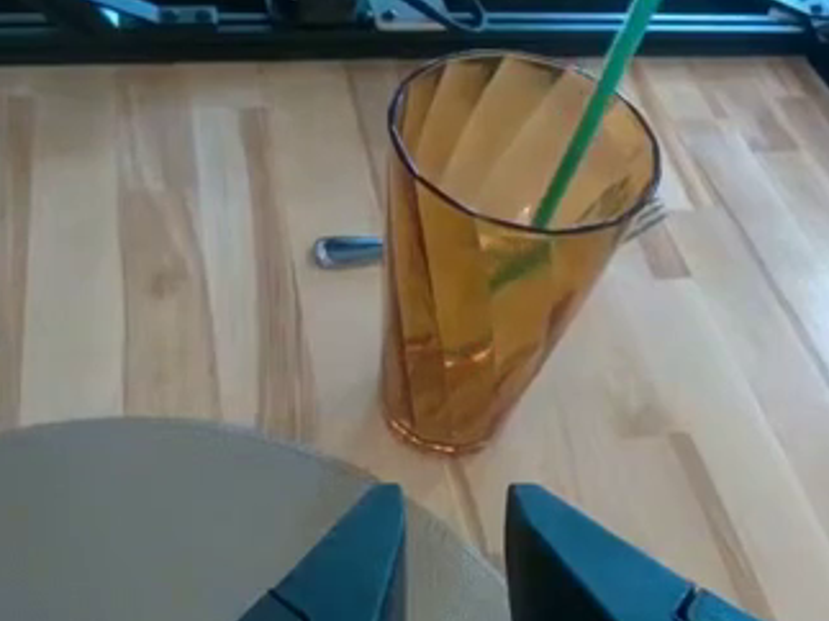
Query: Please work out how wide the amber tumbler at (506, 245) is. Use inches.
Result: 3.0 in
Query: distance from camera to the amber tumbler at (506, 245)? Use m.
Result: 0.257 m
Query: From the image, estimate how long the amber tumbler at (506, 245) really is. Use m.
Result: 0.129 m
